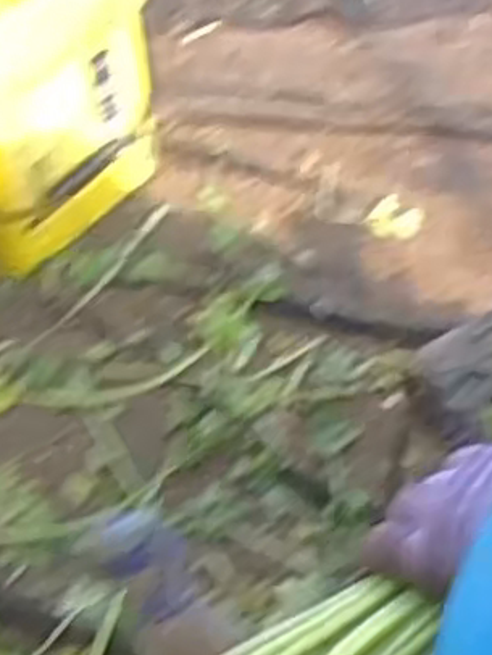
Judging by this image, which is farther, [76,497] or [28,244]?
[28,244]

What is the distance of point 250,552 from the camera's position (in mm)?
804

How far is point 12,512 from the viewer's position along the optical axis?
32.85 inches

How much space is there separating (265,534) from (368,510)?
0.260 ft

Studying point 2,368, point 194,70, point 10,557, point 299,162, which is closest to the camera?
point 10,557

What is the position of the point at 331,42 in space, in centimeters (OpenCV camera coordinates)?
(9.9, -33.2, 126.9)

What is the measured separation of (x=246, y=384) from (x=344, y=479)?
0.126 m

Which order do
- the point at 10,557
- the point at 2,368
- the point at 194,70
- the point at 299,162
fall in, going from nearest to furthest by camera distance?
the point at 10,557
the point at 2,368
the point at 299,162
the point at 194,70

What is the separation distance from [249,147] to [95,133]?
0.194 m

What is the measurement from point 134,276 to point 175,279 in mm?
39

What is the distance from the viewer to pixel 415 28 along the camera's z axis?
1.296 meters

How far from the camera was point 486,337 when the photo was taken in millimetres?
629

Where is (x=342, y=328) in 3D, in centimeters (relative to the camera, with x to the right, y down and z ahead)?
(8.5, 0.1, 96.0)

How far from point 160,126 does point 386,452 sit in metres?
0.470

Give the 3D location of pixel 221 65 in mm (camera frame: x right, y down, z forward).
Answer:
(-28, -301, 1246)

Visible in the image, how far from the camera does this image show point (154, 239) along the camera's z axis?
1032 millimetres

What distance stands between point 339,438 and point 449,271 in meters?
0.228

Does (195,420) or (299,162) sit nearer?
(195,420)

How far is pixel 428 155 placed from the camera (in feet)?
3.666

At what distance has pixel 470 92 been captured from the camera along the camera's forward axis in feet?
3.895

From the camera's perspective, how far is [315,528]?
813 mm

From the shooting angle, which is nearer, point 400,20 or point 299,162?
point 299,162

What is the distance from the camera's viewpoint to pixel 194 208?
1067 mm
